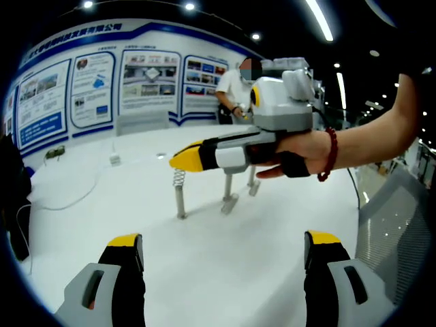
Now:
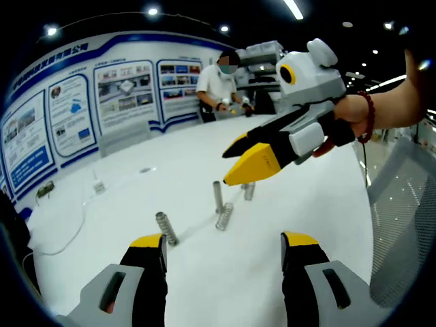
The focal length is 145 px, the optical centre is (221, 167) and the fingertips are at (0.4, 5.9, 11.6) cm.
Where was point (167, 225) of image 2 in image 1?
[181, 198]
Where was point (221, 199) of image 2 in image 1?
[229, 189]
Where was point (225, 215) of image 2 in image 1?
[231, 202]
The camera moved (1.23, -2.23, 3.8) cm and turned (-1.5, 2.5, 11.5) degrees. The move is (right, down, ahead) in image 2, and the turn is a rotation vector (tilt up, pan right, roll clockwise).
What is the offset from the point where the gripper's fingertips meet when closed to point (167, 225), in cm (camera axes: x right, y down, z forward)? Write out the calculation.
In image 1: (181, 198)
Lens distortion: too large to triangulate
Depth ~ 16.6 cm
Right of the camera ~ -6.8 cm
Down from the camera ~ 7.5 cm
Offset = (right, down, depth) - fingertips = (-6.8, 7.5, 16.6) - (0.4, 5.9, 11.6) = (-7.2, 1.6, 5.0) cm
Would the fingertips close on that exact spot? no
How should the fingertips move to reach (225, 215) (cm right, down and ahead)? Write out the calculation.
In image 1: (231, 202)
Lens distortion: too large to triangulate
Depth ~ 22.2 cm
Right of the camera ~ 0.8 cm
Down from the camera ~ 7.7 cm
Offset = (right, down, depth) - fingertips = (0.8, 7.7, 22.2) - (0.4, 5.9, 11.6) = (0.4, 1.8, 10.6) cm
Would the fingertips close on that exact spot? no
